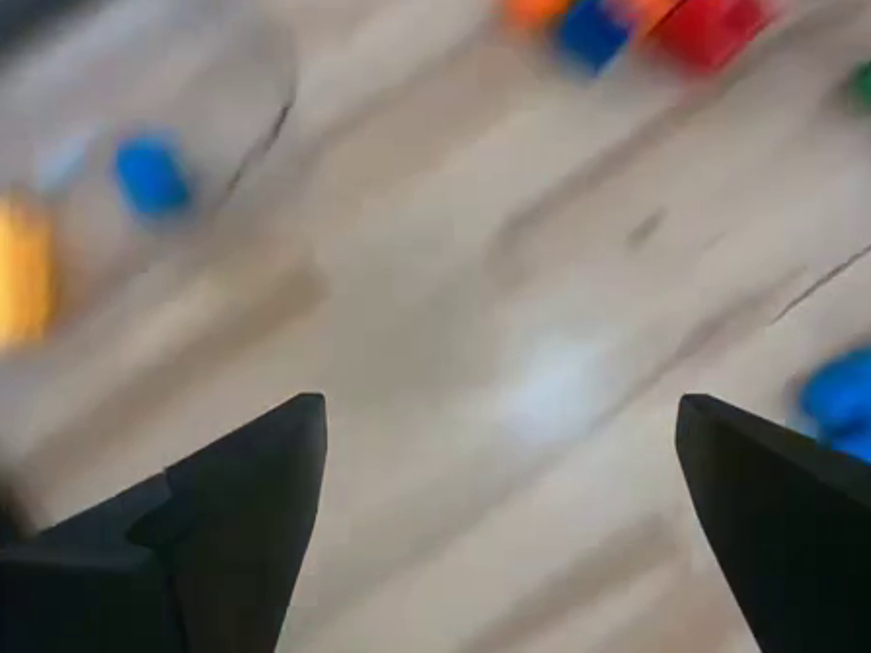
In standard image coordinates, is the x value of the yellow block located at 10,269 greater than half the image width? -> No
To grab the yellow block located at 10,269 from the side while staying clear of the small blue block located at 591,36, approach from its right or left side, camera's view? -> Left
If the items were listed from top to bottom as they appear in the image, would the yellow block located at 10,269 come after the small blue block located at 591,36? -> Yes
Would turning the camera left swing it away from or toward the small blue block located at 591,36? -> Away from
